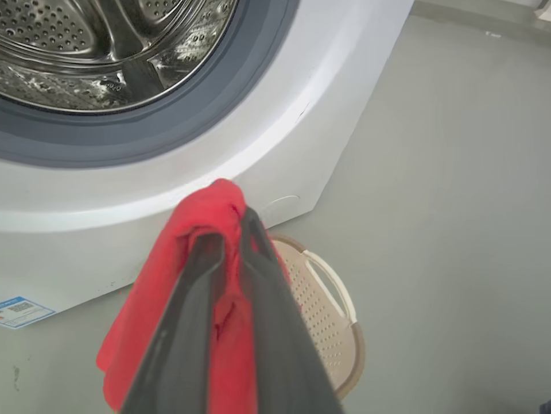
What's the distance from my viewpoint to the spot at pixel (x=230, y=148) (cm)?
I'd estimate 36.0 centimetres.
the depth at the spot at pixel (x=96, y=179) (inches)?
11.5 inches from the camera.
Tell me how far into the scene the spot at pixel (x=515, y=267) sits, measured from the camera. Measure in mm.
Estimated at 661 millimetres.
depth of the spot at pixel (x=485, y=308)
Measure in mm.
Close to 601 millimetres.
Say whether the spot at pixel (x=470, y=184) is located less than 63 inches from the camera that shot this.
yes
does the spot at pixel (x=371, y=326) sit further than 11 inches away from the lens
yes
